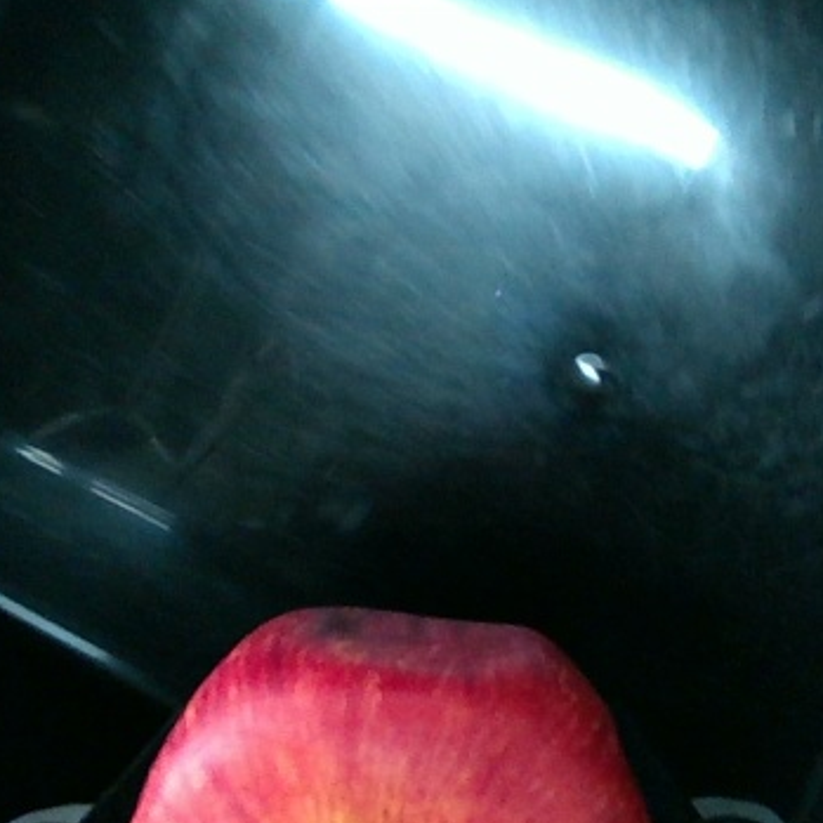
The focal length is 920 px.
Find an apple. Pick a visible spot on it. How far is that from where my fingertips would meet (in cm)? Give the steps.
Where the fingertips would meet: pixel (407, 742), depth ~ 16.4 cm
Apple: pixel (380, 781), depth ~ 8.9 cm
Ahead = object depth - fingertip depth = 8.9 - 16.4 = -7.5 cm
Right of the fingertips ~ 0.2 cm
Down from the fingertips ~ -2.5 cm
Total distance = sqrt(ahead**2 + right**2 + down**2) = sqrt((-7.5)**2 + 0.2**2 + (-2.5)**2) = 7.9 cm
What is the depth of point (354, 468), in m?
0.200
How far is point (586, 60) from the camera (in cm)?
18.1
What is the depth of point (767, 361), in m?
0.188
